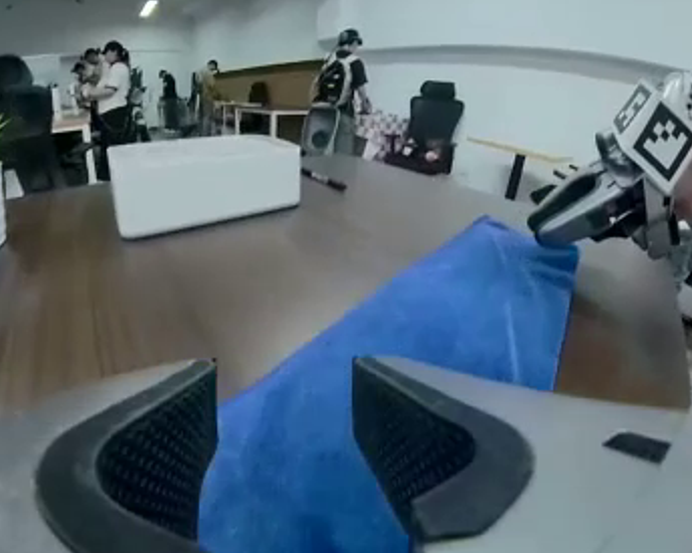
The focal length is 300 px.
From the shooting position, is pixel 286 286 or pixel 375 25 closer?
pixel 286 286

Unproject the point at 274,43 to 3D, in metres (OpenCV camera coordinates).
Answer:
(-0.890, -3.219, 3.338)

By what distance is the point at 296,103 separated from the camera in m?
3.566

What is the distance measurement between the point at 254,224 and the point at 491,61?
2752 mm

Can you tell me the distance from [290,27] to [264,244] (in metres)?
4.236

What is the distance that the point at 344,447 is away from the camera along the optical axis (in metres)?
0.152

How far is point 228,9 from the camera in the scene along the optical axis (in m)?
3.615

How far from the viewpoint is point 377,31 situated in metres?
2.489

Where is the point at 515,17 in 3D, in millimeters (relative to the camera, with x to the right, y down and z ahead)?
(1426, -1879, 1724)

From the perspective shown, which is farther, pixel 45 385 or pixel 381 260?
pixel 381 260

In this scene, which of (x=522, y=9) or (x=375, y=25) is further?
(x=375, y=25)

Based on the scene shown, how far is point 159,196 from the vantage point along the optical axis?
0.293 m

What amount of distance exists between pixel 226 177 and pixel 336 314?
22.5 cm

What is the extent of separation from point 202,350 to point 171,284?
0.088m

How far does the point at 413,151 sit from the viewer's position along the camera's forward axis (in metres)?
2.628

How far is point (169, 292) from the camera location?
23.5cm

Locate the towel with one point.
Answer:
[441,320]

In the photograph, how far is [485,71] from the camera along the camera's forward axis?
214.7 cm
